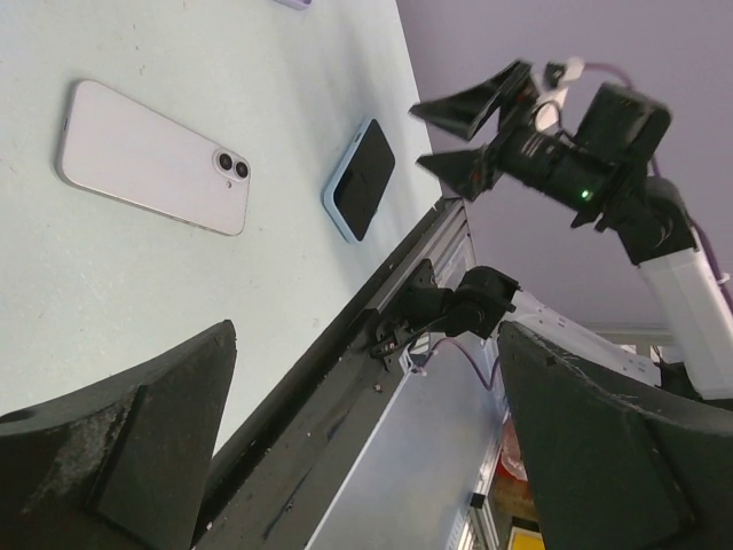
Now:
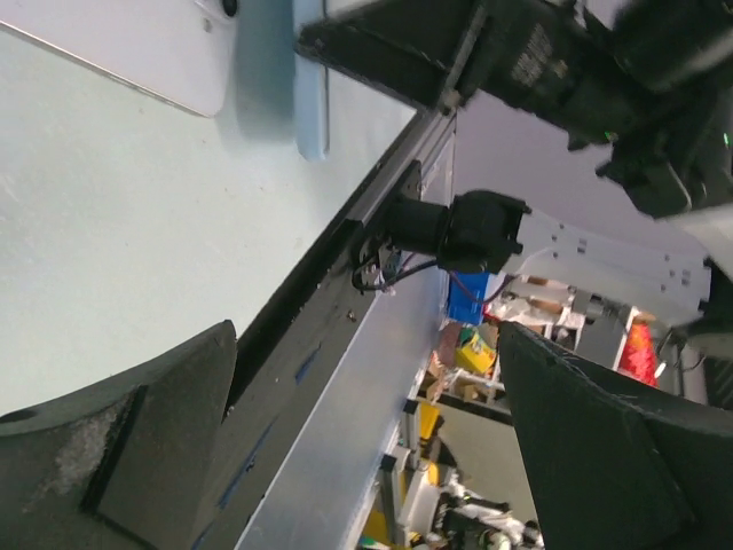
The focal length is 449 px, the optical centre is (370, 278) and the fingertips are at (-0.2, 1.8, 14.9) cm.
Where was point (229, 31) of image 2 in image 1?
[243, 185]
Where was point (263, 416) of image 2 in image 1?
[299, 464]
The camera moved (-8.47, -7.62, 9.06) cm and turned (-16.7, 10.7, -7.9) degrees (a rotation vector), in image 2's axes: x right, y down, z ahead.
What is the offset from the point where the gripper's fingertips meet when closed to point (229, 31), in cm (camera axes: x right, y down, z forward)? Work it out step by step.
In image 1: (243, 185)
Lens distortion: small
With the camera's turn undone = (243, 185) rotated by (16.7, -10.7, 7.9) degrees = (150, -7)
Parallax in x = 150 - 229 = -79 px
Pixels from centre = 150 - 370 = -220 px
Depth = (focal length * move right - pixels from centre * move ahead) / parallax = (449 * (-8.47) - (-220) * 9.06) / (-79) = (-3803.03 - (-1993.2)) / (-79) = -1809.83 / (-79) = 22.9 cm
Right of the camera ≈ -7.3 cm
Down from the camera ≈ -12.8 cm
Offset = (right, down, depth) - fingertips = (-7.3, -12.8, 22.9) - (-0.2, 1.8, 14.9) = (-7.1, -14.6, 8.0) cm
Between the fingers? no
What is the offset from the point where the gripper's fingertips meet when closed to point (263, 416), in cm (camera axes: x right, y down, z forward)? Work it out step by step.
In image 1: (299, 464)
Lens distortion: small
With the camera's turn undone = (299, 464) rotated by (16.7, -10.7, 7.9) degrees = (201, 312)
Parallax in y = 312 - 416 = -104 px
Pixels from centre = 312 - 278 = 34 px
Depth = (focal length * move down - pixels from centre * move ahead) / parallax = (449 * (-7.62) - 34 * 9.06) / (-104) = (-3421.38 - 308.04) / (-104) = -3729.42 / (-104) = 35.9 cm
Right of the camera = (x - centre x) * depth / focal length = (263 - 370) * 35.9 / 449 = -8.6 cm
Down from the camera = (y - centre y) * depth / focal length = (416 - 278) * 35.9 / 449 = 11.0 cm
Offset = (right, down, depth) - fingertips = (-8.6, 11.0, 35.9) - (-0.2, 1.8, 14.9) = (-8.4, 9.2, 21.0) cm
Between the fingers? no
